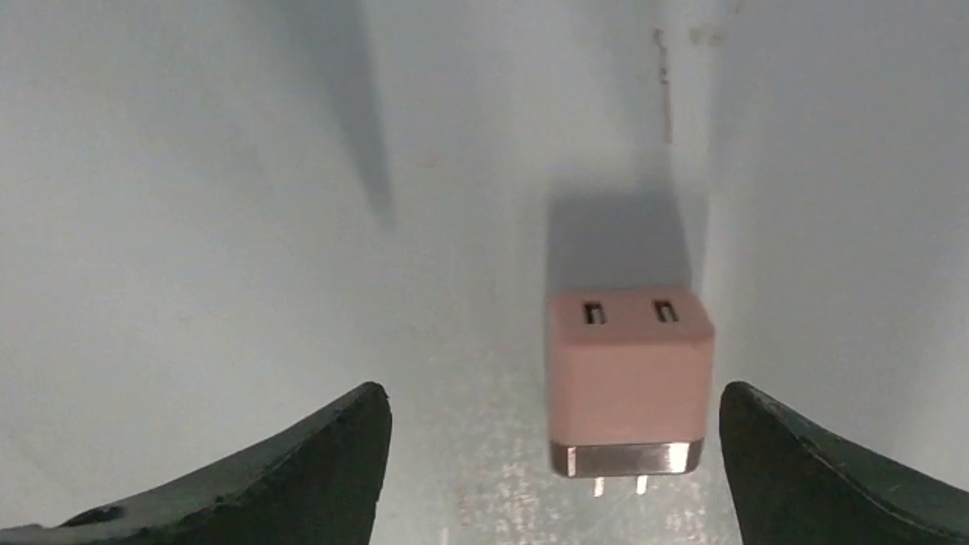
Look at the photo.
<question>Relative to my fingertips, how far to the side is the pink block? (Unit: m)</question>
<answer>0.019 meters right.</answer>
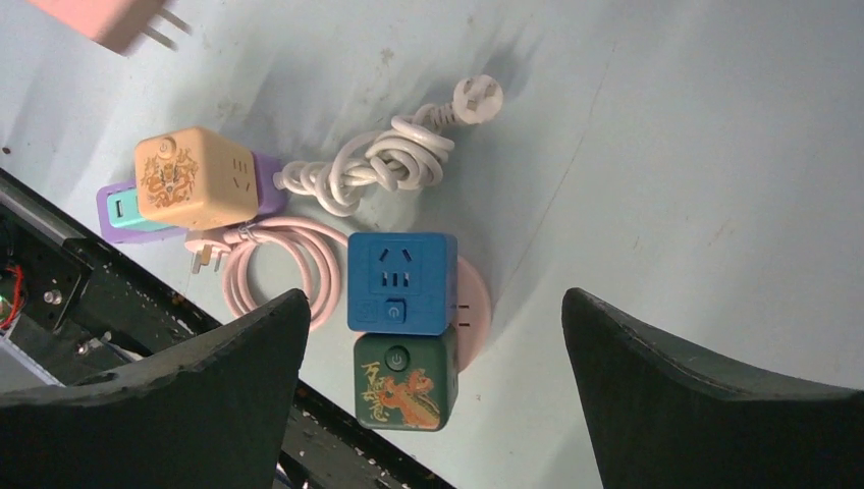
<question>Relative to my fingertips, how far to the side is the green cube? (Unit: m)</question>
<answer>0.016 meters left.</answer>
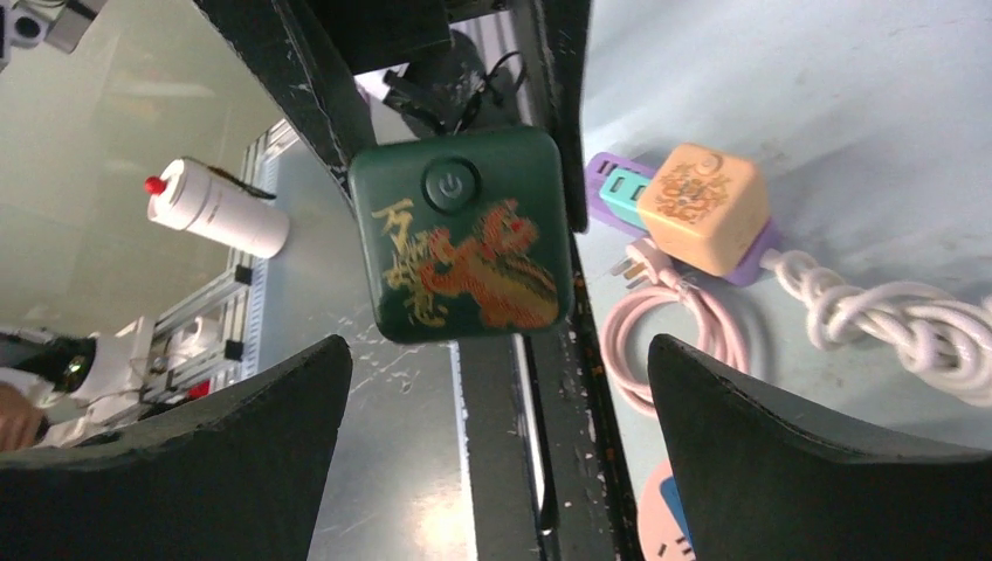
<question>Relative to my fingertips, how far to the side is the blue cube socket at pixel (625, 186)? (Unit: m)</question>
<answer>0.087 meters right.</answer>
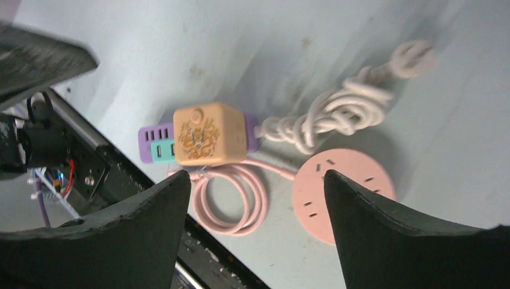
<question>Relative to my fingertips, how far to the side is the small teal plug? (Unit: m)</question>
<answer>0.101 meters left.</answer>
